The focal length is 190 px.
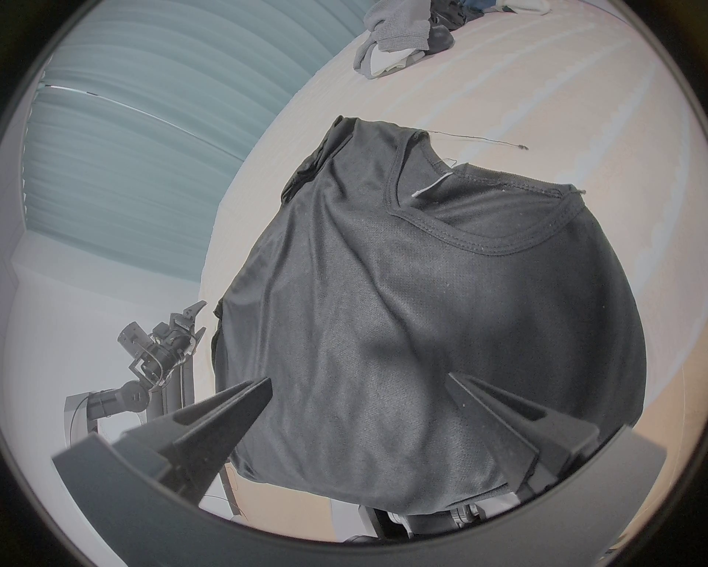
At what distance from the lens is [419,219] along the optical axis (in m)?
0.133

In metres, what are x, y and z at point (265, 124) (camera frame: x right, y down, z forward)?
(-0.617, -1.112, 1.018)

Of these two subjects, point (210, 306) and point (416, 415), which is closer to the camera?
point (416, 415)

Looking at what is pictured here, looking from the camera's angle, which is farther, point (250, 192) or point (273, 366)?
point (250, 192)

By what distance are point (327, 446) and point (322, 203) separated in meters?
0.258

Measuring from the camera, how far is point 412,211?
138 mm

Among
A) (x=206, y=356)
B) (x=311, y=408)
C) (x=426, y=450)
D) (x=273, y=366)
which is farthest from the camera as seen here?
(x=206, y=356)

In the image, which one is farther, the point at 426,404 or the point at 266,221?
the point at 266,221

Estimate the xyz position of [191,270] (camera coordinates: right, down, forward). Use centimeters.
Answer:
(-188.3, -16.3, 180.2)

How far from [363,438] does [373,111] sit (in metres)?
0.384

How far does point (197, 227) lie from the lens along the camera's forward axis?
1453 mm

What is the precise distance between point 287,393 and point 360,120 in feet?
1.200

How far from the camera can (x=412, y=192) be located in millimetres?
152

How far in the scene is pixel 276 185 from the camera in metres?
0.369

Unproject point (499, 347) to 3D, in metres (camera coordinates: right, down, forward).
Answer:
(0.083, 0.036, 0.088)

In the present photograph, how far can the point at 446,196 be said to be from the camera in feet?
0.412

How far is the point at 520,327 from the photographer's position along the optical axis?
8.4 centimetres

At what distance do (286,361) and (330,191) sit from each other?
20.2 centimetres

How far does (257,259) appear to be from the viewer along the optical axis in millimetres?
308

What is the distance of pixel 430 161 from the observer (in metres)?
0.145

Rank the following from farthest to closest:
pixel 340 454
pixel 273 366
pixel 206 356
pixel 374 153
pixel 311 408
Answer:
pixel 206 356 → pixel 273 366 → pixel 374 153 → pixel 311 408 → pixel 340 454

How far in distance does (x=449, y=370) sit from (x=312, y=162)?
294 millimetres

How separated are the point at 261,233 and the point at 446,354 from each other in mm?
350
